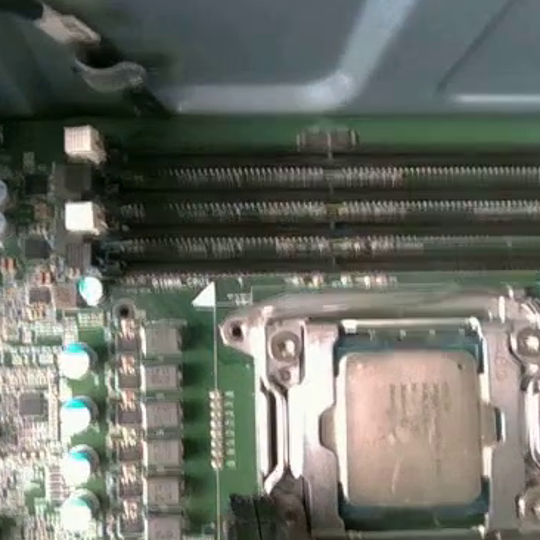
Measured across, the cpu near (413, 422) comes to 0.041 meters.
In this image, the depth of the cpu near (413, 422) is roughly 0.163 meters.
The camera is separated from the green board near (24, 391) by 0.168 meters.
